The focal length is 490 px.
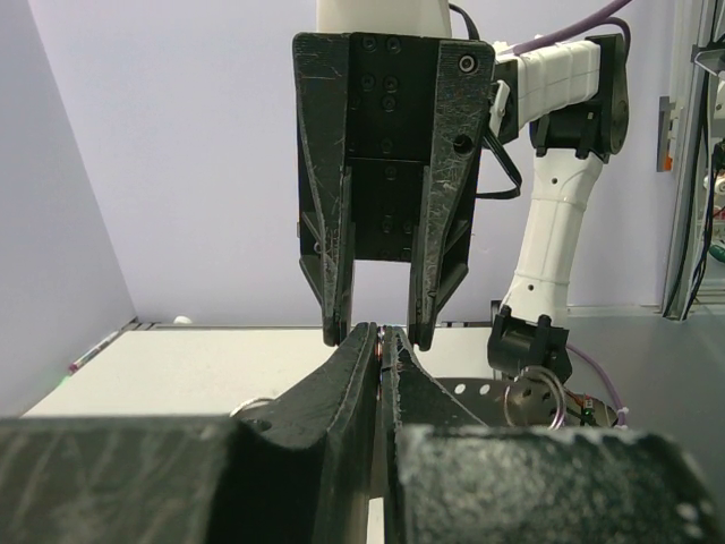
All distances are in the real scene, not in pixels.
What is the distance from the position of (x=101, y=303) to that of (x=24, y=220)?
21.8 centimetres

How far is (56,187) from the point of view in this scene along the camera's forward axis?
35.05 inches

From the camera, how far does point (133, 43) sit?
0.842m

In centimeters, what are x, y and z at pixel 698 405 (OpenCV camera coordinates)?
(42.4, 16.8, 58.2)

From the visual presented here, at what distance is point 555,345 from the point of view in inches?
20.38

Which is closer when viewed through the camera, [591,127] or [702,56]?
[591,127]

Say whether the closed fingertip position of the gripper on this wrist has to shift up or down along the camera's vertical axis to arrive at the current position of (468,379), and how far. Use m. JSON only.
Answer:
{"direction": "down", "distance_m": 0.124}

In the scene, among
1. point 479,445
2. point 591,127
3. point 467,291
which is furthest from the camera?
point 467,291

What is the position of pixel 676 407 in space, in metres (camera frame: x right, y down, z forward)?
(0.397, 0.171, 0.585)

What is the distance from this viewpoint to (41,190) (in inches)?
34.01

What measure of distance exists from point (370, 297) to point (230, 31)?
505 millimetres

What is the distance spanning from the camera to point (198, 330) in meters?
0.970

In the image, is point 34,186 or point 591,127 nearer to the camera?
point 591,127

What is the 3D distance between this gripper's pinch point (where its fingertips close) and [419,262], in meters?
0.037

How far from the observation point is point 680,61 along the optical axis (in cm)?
65.9

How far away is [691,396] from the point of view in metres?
0.597

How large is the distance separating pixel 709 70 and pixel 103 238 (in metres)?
1.047

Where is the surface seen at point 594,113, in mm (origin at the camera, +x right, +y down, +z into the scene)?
(236, -161, 483)

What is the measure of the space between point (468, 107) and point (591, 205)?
26.41 inches

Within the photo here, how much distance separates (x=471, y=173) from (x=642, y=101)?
65.5 centimetres

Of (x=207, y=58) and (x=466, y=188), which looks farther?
(x=207, y=58)

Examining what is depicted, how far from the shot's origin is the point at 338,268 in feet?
0.572

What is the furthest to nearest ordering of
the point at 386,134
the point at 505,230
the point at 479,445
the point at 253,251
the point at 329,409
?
1. the point at 253,251
2. the point at 505,230
3. the point at 386,134
4. the point at 329,409
5. the point at 479,445

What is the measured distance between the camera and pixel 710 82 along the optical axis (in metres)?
0.639

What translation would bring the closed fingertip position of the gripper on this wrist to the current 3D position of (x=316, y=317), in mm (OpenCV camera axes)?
(-94, 72, 827)

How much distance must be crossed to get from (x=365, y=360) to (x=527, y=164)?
2.387ft

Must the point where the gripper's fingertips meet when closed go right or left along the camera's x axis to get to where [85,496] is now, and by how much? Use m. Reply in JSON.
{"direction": "left", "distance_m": 0.023}
